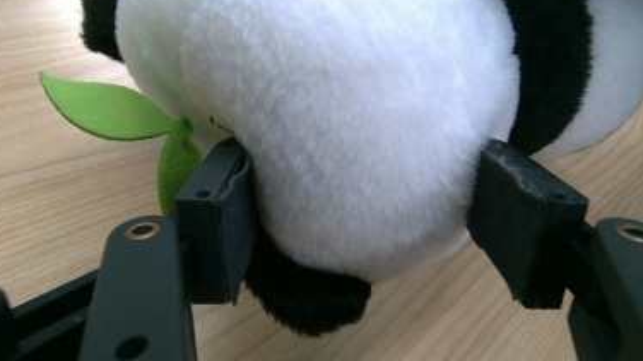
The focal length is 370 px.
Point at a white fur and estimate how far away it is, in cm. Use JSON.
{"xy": [337, 48], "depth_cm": 7.6}
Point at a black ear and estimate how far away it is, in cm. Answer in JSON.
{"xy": [313, 300], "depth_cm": 10.0}
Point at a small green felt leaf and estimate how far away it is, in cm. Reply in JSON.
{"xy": [175, 168], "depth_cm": 10.9}
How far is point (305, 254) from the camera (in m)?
0.100
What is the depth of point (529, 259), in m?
0.070
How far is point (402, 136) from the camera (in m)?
0.091
